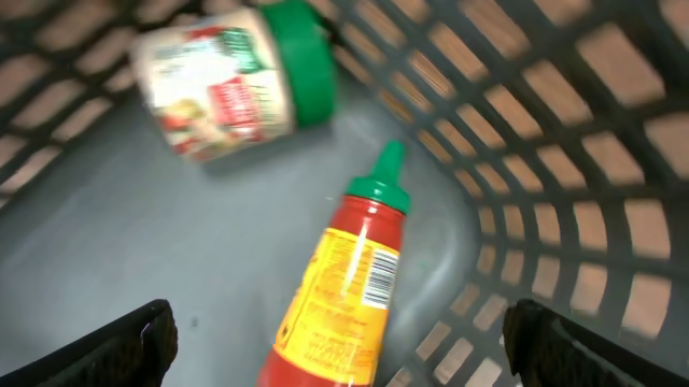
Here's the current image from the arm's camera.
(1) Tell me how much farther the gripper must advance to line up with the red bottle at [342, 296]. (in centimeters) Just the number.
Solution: 6.3
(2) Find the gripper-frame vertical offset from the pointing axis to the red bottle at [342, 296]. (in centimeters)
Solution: down 5.0
